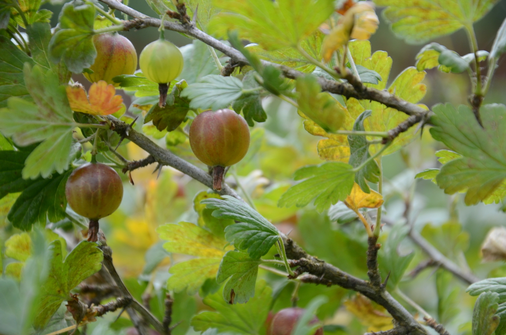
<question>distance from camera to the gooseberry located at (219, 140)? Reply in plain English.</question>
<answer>Depth: 5.7 in.</answer>
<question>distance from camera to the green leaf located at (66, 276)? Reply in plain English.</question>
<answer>Depth: 5.9 in.</answer>
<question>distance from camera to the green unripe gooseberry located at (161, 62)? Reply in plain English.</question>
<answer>Depth: 5.6 in.</answer>
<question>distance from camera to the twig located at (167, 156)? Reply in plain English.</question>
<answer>Depth: 6.6 in.</answer>
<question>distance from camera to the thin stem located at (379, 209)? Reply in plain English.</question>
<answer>Depth: 6.5 in.</answer>
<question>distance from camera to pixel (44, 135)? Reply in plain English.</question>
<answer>Depth: 5.3 in.</answer>
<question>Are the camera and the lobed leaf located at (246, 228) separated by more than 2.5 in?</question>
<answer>Yes</answer>
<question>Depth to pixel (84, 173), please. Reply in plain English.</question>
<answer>Depth: 5.9 in.</answer>
